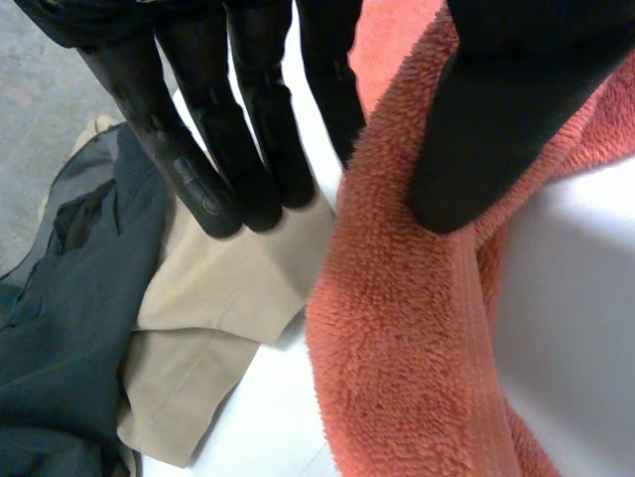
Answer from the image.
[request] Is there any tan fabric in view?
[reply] Yes, there is tan fabric on the white surface.
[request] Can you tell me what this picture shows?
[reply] My black gripper fingers are at an orange-red terry cloth on a white surface, with tan and dark fabric items lying to the left.
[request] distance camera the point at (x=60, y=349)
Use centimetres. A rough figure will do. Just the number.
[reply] 24
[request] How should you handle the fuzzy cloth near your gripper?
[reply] I should pinch a fold of it firmly and lift slowly, since it is soft and flexible.
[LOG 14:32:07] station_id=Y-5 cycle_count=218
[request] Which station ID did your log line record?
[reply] Station Y-5
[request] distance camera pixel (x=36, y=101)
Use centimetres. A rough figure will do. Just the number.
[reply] 49
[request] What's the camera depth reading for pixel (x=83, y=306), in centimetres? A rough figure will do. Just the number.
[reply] 27
